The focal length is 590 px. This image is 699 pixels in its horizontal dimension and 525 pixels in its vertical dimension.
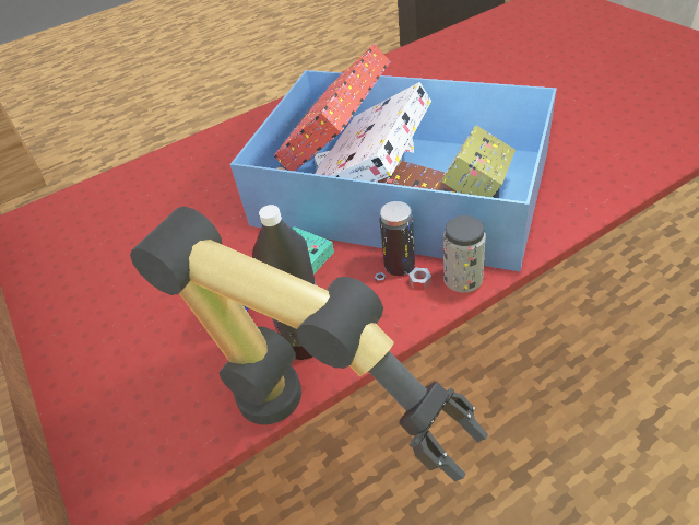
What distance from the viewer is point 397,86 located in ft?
4.647

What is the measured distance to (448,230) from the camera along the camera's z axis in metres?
1.057

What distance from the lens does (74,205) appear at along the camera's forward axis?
1.479 metres

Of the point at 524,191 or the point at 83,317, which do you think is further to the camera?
the point at 524,191

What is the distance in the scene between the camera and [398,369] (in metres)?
0.789

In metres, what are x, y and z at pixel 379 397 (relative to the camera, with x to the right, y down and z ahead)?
(0.100, 0.448, 1.969)

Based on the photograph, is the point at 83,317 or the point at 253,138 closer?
the point at 83,317

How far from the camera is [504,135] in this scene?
4.617ft

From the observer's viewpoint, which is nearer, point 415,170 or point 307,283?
point 307,283

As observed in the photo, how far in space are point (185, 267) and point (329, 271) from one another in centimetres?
46.3

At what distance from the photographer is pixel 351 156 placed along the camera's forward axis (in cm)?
125.0

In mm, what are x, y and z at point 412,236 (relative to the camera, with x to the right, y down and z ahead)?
(119, -49, 1122)

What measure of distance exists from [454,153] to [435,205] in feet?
1.251

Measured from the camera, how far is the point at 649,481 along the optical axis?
167.7 centimetres

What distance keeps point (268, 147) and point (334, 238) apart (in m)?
0.275

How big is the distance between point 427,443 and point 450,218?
0.477 metres

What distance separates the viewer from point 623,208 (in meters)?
1.245
